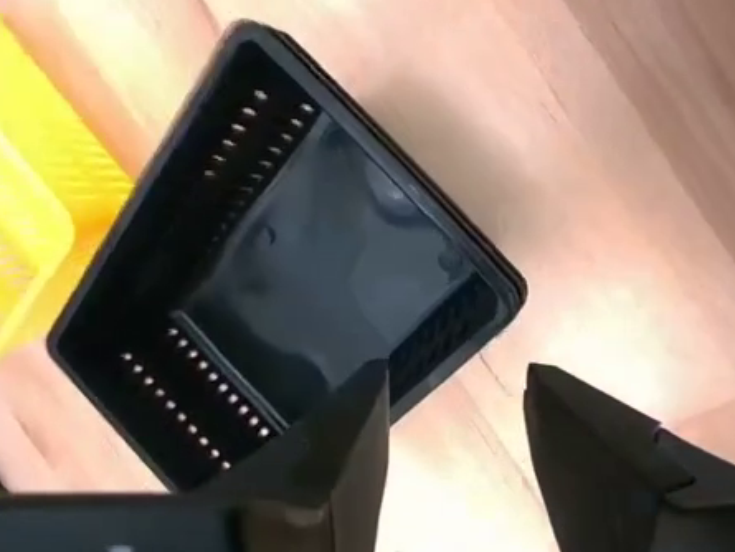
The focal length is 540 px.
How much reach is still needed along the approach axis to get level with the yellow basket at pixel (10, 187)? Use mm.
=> 192mm
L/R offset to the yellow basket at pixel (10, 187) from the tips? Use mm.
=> left by 229mm
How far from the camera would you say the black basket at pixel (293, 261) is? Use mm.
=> 241mm
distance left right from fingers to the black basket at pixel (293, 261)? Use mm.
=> left by 64mm
